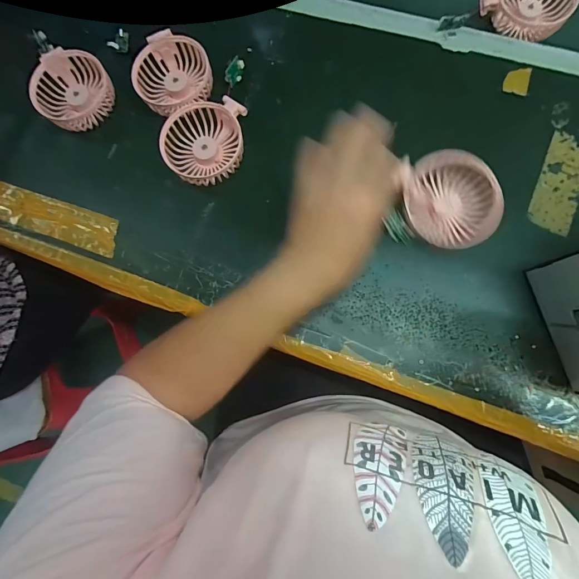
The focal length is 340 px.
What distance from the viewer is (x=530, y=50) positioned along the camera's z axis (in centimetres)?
39.2

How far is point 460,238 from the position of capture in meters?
0.353

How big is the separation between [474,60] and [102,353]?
3.333ft

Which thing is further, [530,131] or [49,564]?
[530,131]

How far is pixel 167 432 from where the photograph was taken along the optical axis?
26.9 cm

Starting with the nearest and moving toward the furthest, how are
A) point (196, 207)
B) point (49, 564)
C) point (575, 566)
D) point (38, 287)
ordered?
point (49, 564), point (575, 566), point (196, 207), point (38, 287)

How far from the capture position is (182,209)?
394mm

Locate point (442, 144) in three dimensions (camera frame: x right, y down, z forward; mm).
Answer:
(184, -174, 408)

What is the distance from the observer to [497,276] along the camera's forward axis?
35.3 cm

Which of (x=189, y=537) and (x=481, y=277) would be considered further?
(x=481, y=277)

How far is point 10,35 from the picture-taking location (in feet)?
1.561

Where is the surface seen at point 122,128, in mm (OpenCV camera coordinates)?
(-203, -196, 414)

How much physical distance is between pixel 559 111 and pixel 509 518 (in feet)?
1.332

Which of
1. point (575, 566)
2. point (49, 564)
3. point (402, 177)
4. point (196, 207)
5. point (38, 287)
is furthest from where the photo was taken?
point (38, 287)

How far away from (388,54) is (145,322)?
834mm

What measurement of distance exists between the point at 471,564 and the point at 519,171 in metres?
0.370

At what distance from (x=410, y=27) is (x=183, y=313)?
1.439ft

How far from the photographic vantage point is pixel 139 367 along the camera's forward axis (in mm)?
295

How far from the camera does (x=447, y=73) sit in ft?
1.317

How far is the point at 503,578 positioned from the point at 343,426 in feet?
0.412

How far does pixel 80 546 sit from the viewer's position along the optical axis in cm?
17.8

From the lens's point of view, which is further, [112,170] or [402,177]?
[112,170]

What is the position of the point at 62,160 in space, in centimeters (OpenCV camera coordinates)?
(-28.0, -15.9, 41.9)
